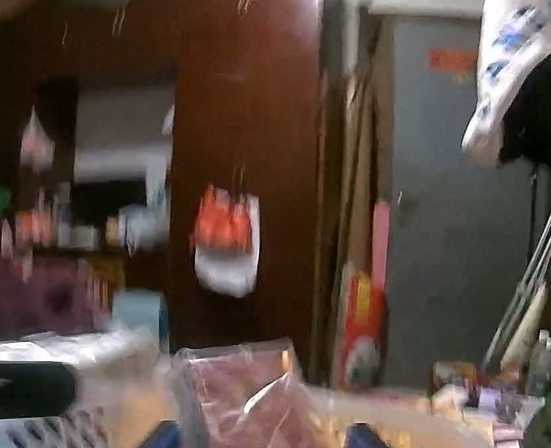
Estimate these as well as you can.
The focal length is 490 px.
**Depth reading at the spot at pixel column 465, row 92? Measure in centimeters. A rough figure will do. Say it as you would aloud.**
two hundred thirty-nine centimetres

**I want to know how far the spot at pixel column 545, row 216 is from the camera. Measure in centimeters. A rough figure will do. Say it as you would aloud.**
two hundred thirty-one centimetres

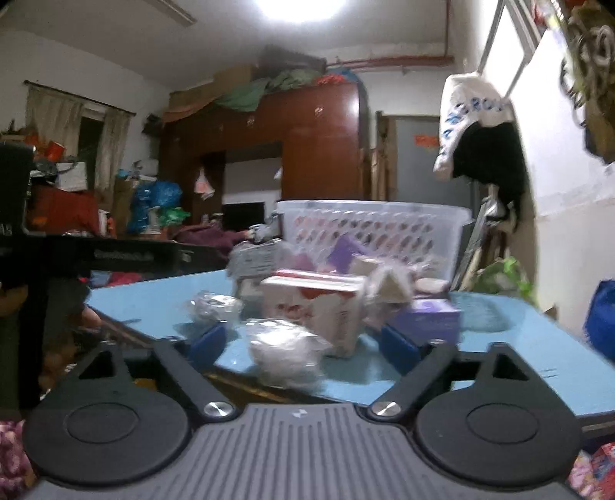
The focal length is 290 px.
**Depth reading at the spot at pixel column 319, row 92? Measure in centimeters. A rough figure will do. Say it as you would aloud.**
two hundred fifty-two centimetres

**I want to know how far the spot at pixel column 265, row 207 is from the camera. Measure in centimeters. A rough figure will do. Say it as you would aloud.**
three hundred twenty centimetres

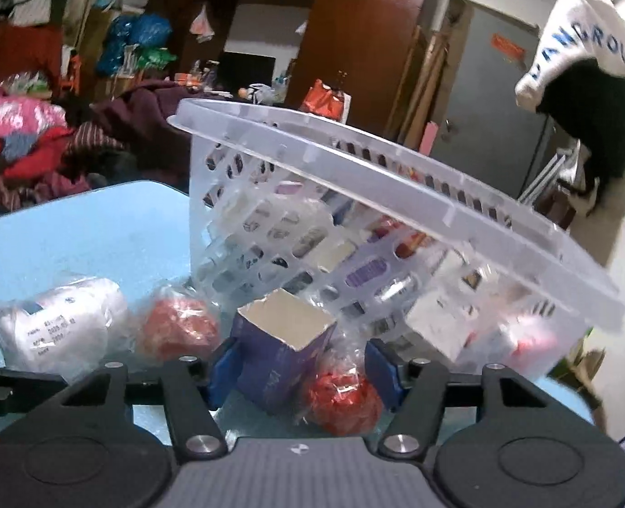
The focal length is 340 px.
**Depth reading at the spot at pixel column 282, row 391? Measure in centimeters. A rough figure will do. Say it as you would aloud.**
fifteen centimetres

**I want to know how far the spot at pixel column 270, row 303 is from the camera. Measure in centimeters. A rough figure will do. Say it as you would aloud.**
fifteen centimetres

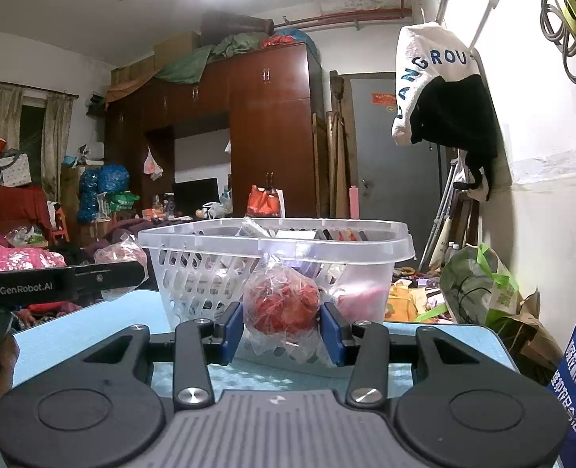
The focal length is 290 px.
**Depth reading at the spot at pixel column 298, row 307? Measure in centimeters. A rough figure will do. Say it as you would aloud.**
thirteen centimetres

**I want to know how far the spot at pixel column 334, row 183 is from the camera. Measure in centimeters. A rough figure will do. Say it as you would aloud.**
two hundred sixty-four centimetres

